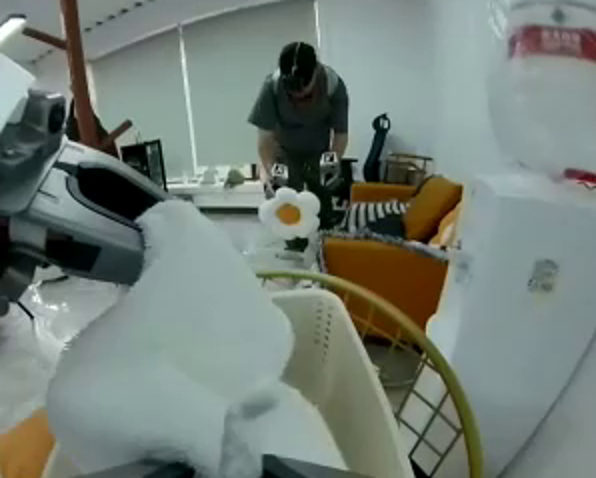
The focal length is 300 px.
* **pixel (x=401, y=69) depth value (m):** 3.01
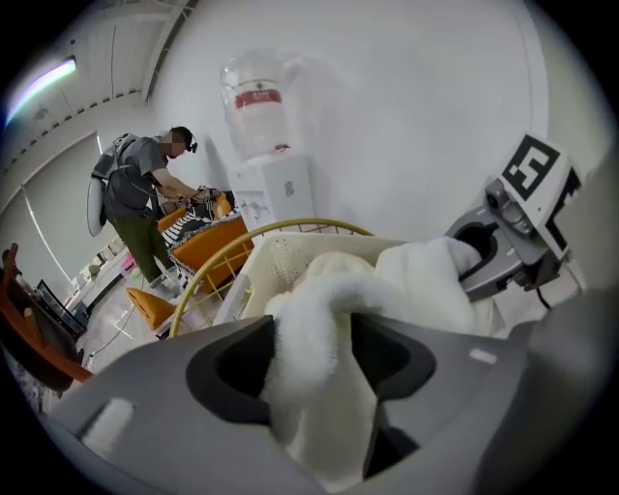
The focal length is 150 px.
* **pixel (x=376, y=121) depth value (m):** 0.41
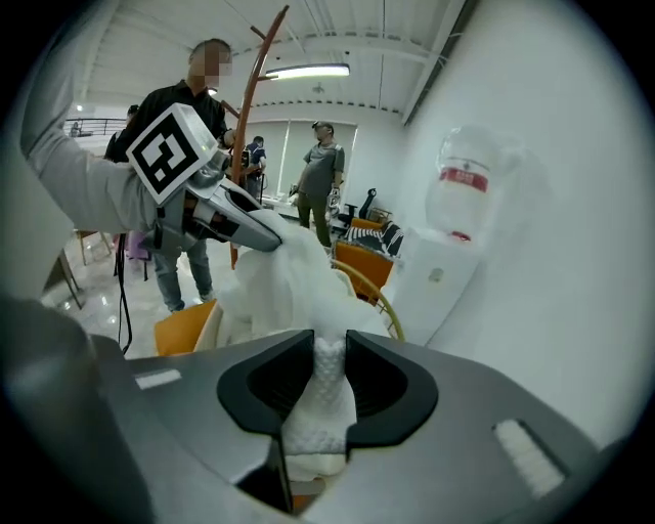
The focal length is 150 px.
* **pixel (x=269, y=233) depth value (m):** 0.16
